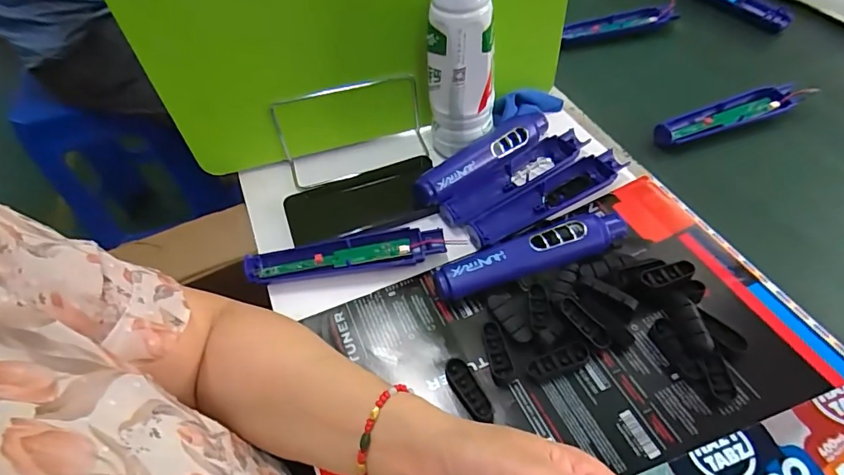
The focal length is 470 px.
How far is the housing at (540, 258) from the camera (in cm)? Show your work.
Endpoints: (435, 284), (625, 222)
True size ≈ 17.1 cm
Size in pixels = sqrt((625 - 435)^2 + (284 - 222)^2) = 200 px
Depth = focal length * true size / size in pixels = 470 * 17.1 / 200 = 40.2 cm
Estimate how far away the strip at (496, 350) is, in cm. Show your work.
Endpoints: (488, 322), (506, 386)
True size ≈ 5.1 cm
Size in pixels = sqrt((506 - 488)^2 + (386 - 322)^2) = 66 px
Depth = focal length * true size / size in pixels = 470 * 5.1 / 66 = 36.3 cm
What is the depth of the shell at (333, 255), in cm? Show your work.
Endpoints: (245, 272), (444, 241)
True size ≈ 18.2 cm
Size in pixels = sqrt((444 - 245)^2 + (272 - 241)^2) = 201 px
Depth = focal length * true size / size in pixels = 470 * 18.2 / 201 = 42.6 cm
